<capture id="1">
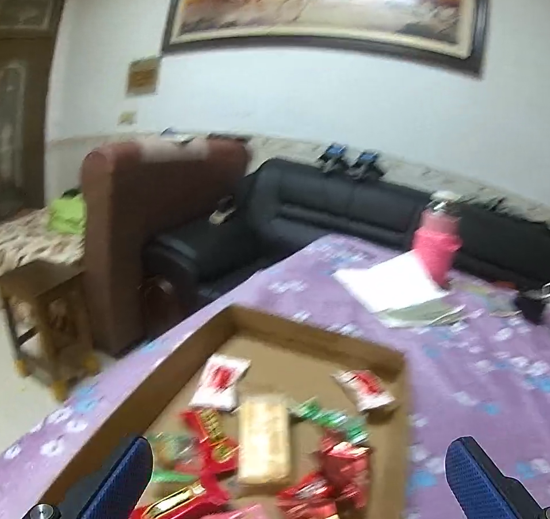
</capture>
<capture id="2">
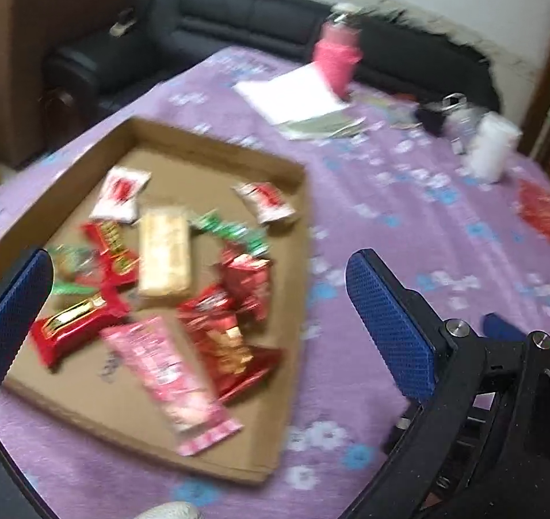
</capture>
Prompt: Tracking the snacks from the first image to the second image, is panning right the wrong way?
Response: yes

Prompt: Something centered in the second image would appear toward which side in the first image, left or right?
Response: right

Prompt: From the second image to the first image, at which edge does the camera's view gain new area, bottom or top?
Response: top

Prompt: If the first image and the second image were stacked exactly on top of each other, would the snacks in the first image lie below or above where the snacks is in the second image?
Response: below

